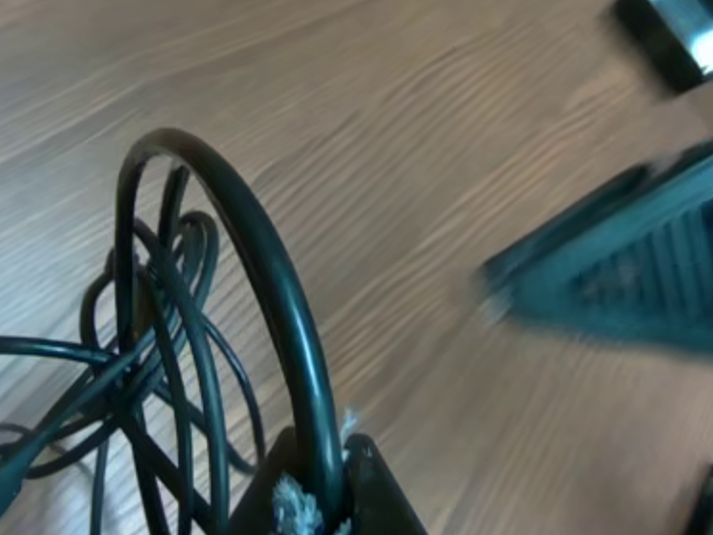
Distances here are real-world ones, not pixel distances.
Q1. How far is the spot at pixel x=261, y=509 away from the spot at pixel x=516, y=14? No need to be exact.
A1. about 74 cm

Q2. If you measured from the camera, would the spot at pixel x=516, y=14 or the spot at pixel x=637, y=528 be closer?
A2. the spot at pixel x=637, y=528

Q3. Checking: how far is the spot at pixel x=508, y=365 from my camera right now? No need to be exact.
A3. about 55 cm

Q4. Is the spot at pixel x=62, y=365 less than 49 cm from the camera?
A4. yes

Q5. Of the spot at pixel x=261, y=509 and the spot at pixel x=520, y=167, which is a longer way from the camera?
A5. the spot at pixel x=520, y=167

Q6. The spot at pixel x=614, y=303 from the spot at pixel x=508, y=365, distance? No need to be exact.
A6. about 39 cm

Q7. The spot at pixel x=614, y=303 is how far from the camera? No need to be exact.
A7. about 17 cm

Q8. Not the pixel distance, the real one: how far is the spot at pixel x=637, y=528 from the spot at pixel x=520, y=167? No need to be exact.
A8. about 35 cm

